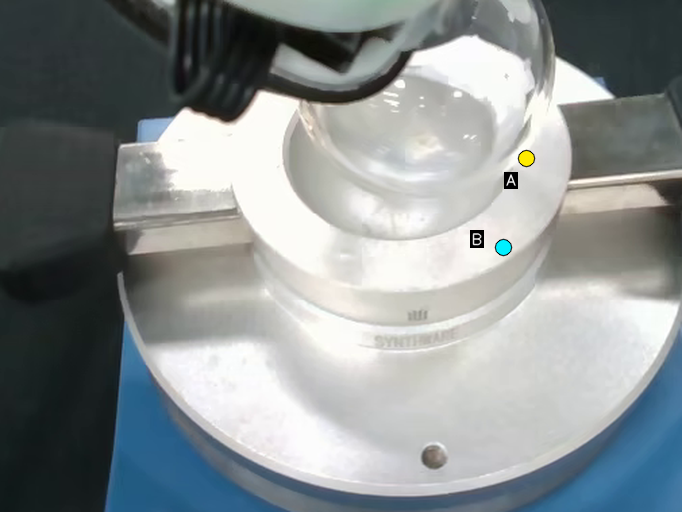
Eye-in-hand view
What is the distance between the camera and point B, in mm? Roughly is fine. 179
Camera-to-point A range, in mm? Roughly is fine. 186
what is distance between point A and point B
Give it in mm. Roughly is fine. 23
